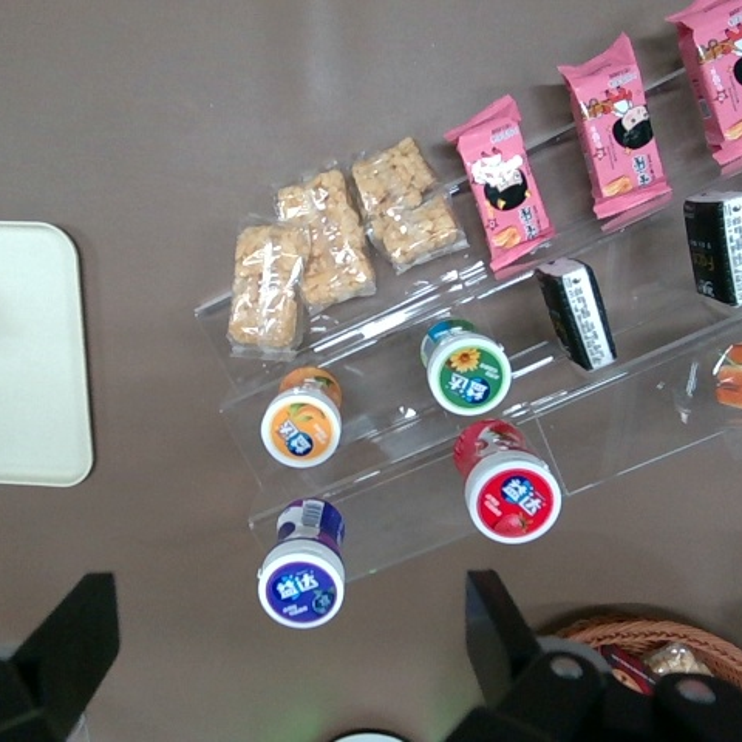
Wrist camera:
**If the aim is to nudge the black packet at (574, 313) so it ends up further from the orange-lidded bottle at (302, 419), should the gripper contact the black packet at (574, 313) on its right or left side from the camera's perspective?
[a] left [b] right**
[a] left

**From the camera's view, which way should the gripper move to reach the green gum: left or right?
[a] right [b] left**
[a] right

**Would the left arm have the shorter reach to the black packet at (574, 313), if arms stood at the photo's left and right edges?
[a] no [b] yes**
[a] no

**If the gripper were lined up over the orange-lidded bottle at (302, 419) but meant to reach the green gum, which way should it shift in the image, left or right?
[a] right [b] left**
[a] right

